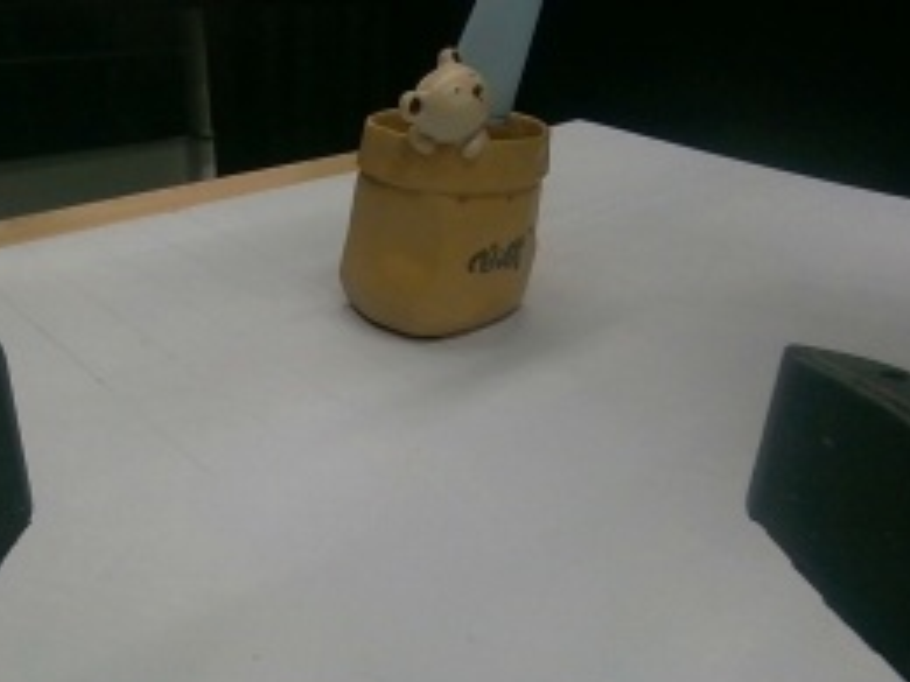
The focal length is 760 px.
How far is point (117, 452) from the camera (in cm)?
24.2
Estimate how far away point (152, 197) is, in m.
0.483
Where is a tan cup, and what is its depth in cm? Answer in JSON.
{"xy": [439, 239], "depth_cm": 28.9}
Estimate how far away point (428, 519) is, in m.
0.221
